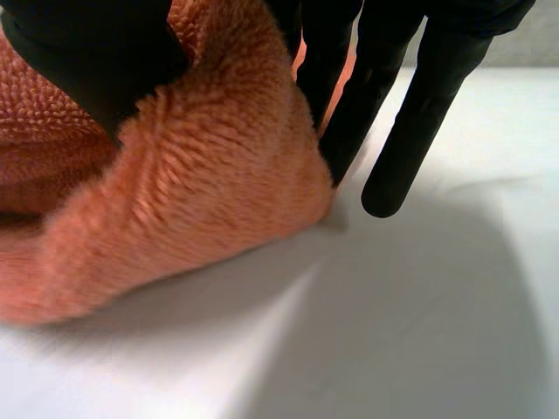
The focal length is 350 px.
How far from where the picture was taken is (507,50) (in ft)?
1.738

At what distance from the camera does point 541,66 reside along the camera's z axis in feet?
1.707
